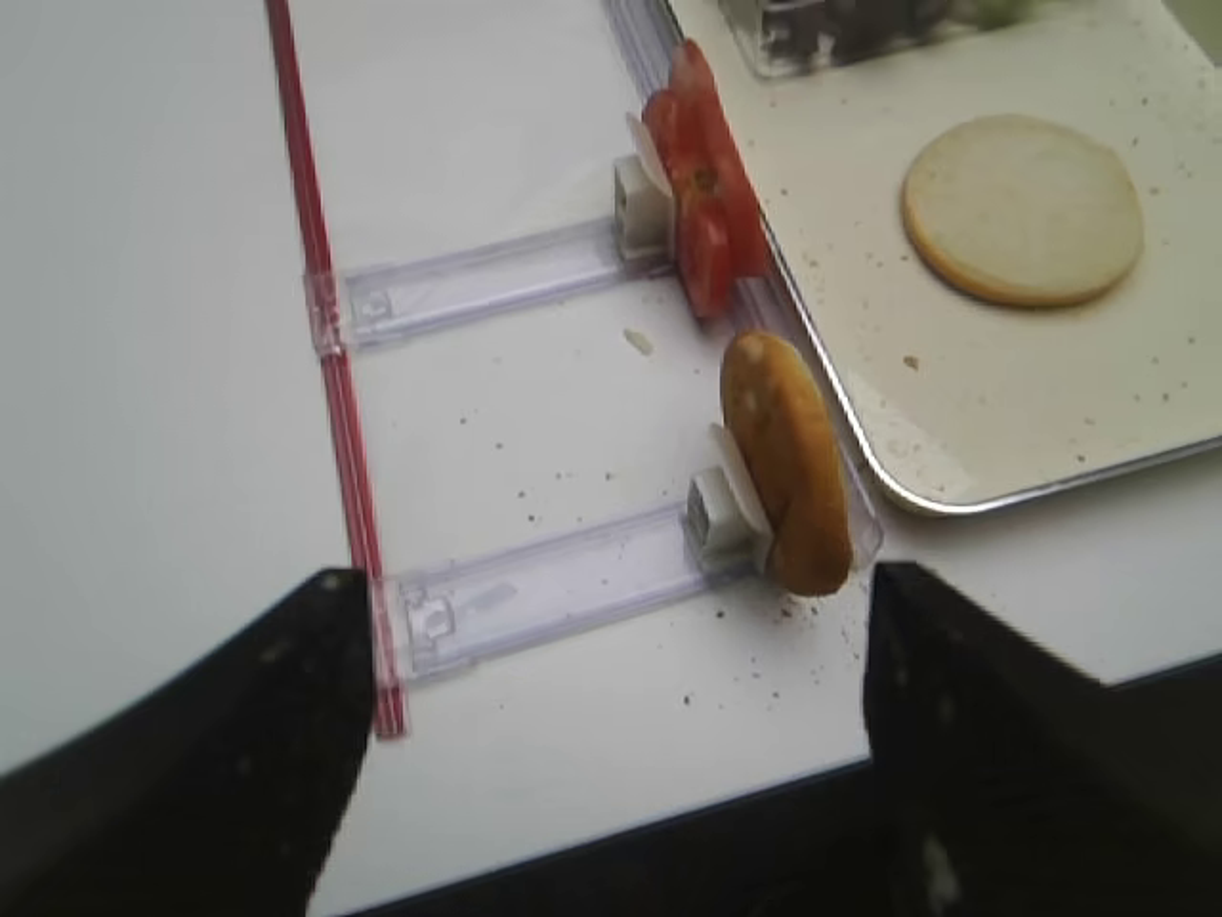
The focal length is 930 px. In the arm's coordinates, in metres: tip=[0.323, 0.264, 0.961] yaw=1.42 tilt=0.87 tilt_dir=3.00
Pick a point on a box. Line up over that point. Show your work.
Box: pixel (842, 31)
Spot straight below the gripper: (615, 805)
Error right in the image ~ 0.108 m
Error up in the image ~ 0.330 m
Image right, in the arm's axes = (cos(yaw), sin(yaw)) = (cos(1.42), sin(1.42)) = (0.150, 0.989)
Image up, in the arm's axes = (-sin(yaw), cos(yaw)) = (-0.989, 0.150)
Move = error right * image right + error up * image up = 0.108 * (0.150, 0.989) + 0.330 * (-0.989, 0.150) = (-0.310, 0.156) m
New position = tip + move = (0.323, 0.264) + (-0.310, 0.156) = (0.013, 0.420) m
Length of the move = sqrt((-0.310)**2 + 0.156**2) = 0.347 m
Lined up before moving (within 0.02 m)? 0.347 >= 0.02, so no
